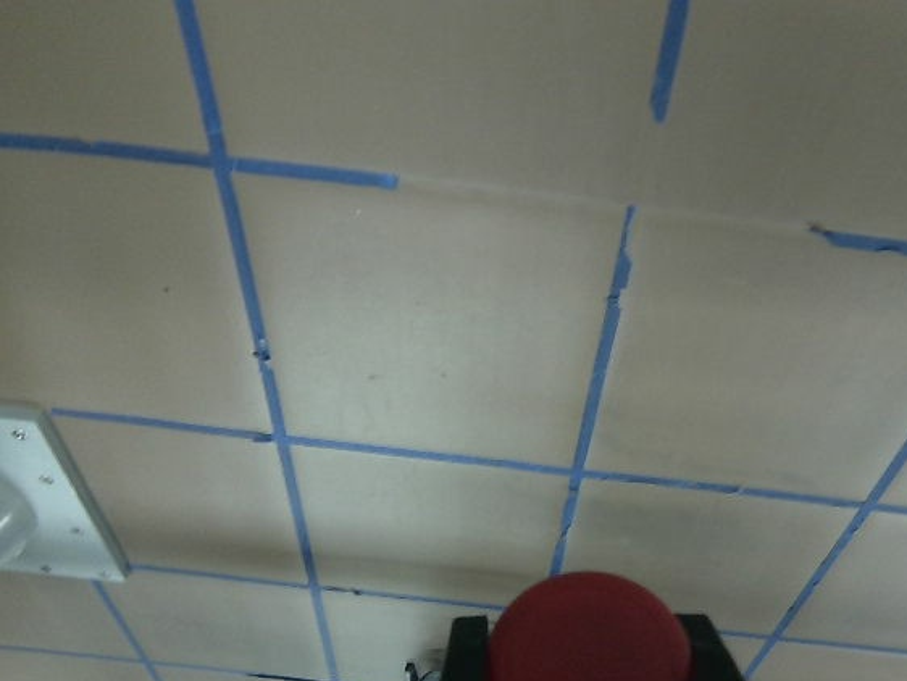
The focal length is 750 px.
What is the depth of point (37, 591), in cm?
82.2
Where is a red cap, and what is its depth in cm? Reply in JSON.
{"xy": [589, 657], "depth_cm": 12.9}
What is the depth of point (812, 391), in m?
0.521
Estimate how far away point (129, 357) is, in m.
0.546
